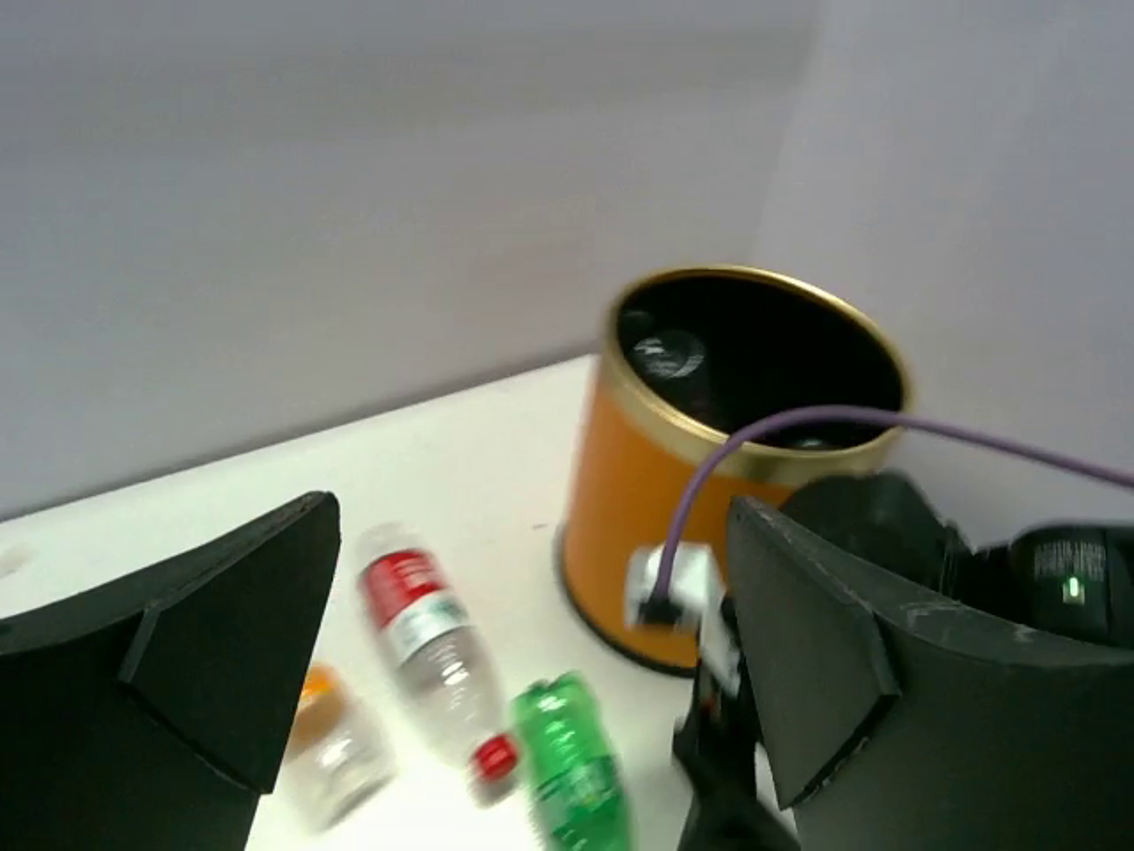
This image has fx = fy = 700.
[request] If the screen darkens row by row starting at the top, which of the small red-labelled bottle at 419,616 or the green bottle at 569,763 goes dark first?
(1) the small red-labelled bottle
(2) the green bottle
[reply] (1)
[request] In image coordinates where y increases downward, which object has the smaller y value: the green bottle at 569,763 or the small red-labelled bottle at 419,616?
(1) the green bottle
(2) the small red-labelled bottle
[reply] (2)
